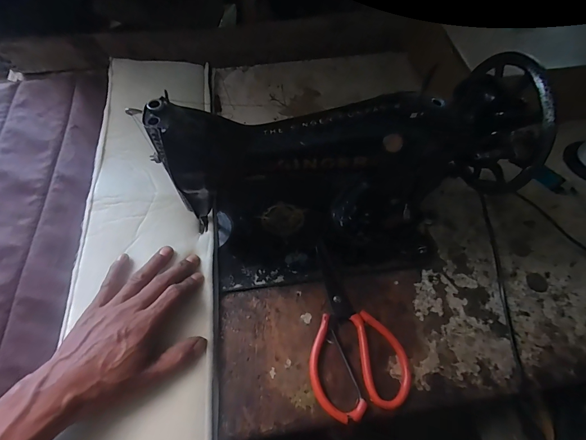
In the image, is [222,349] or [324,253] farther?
[324,253]

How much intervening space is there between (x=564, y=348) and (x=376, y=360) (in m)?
0.21

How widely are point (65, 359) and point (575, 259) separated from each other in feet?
1.91

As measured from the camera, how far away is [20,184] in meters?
0.44

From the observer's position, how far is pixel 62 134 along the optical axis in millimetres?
487

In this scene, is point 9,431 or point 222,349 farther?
point 222,349

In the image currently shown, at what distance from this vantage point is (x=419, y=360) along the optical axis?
34.4 centimetres

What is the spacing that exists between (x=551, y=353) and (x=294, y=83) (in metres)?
0.53

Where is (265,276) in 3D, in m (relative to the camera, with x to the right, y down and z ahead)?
(-0.035, 0.071, 0.392)

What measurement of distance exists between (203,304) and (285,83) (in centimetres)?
41.0

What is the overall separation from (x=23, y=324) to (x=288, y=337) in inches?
11.61

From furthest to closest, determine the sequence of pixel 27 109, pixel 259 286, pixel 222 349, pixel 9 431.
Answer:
pixel 27 109, pixel 259 286, pixel 222 349, pixel 9 431

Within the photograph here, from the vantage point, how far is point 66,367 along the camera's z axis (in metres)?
0.28

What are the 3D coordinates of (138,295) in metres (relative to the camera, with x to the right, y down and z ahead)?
(-0.164, 0.080, 0.331)

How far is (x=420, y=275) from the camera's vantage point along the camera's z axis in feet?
1.29

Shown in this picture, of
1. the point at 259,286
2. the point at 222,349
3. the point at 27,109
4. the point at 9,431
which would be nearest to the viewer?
the point at 9,431

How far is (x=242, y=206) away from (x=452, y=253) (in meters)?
0.29

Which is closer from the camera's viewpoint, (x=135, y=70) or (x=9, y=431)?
(x=9, y=431)

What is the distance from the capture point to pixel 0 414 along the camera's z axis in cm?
25.2

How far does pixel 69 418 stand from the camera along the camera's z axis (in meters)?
0.27

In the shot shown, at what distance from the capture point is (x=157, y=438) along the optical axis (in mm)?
291

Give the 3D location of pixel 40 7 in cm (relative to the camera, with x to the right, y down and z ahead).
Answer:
(-46.8, -39.5, 58.0)

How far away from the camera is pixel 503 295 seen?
372 mm
